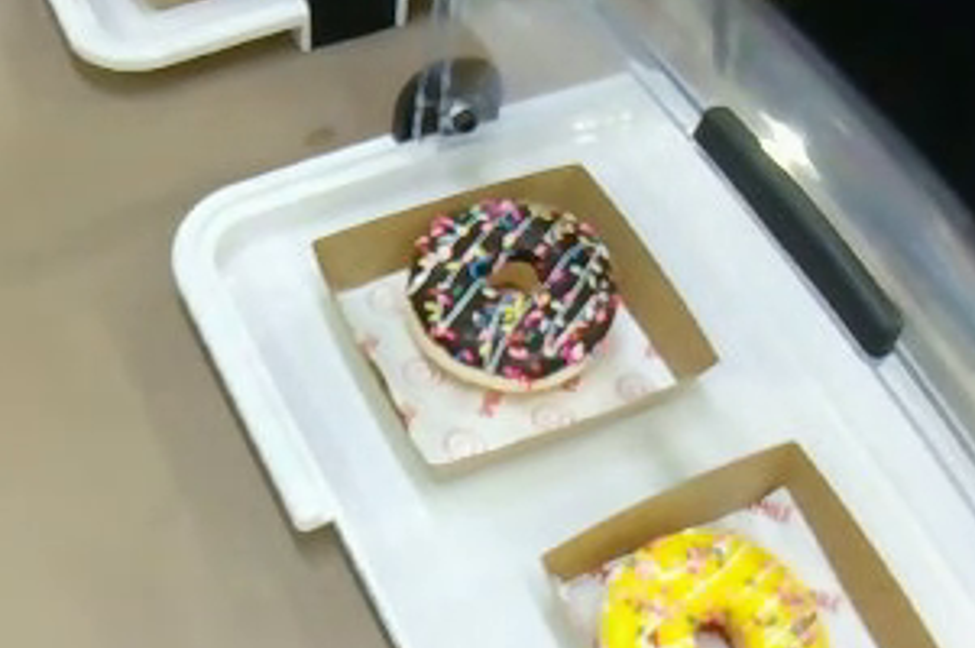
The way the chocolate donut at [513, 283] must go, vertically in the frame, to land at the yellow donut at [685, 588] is down.
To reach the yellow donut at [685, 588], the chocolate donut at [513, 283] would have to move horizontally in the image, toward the right.
